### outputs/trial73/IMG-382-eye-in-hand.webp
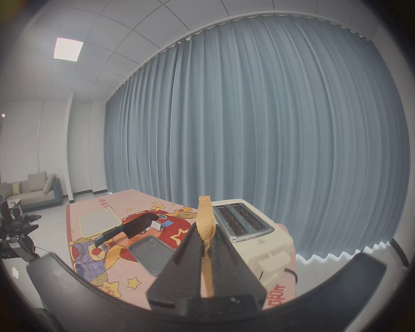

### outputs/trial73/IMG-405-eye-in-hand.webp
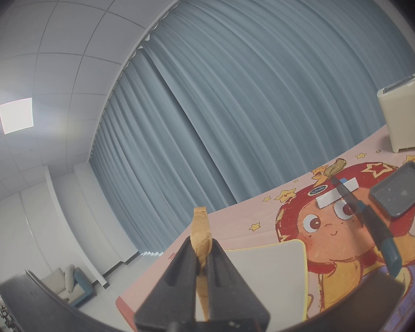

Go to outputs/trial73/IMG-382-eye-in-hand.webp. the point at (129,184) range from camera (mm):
1927
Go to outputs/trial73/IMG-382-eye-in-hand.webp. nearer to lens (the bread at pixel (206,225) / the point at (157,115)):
bread at pixel (206,225)
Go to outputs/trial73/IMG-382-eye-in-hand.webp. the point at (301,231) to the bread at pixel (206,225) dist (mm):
1235
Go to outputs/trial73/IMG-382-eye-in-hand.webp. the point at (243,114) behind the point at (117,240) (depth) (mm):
599
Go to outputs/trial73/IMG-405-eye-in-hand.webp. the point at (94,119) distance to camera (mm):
1842
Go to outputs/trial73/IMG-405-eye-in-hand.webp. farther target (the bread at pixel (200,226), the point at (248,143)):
point at (248,143)
